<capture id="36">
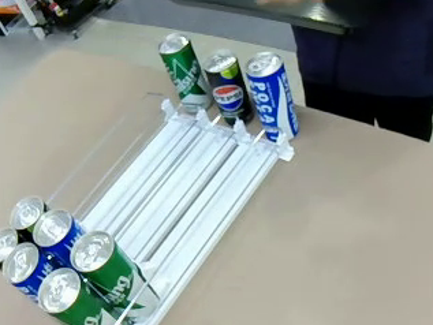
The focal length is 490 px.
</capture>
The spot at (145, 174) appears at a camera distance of 0.753 m.
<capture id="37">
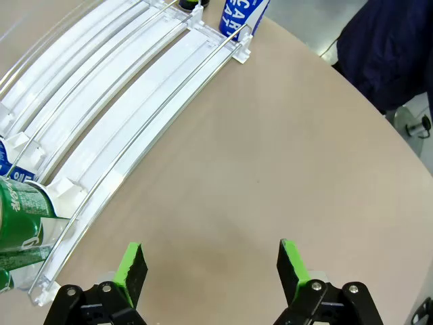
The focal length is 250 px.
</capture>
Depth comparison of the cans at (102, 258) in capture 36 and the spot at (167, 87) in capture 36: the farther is the spot at (167, 87) in capture 36.
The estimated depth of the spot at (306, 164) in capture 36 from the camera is 0.683 m.
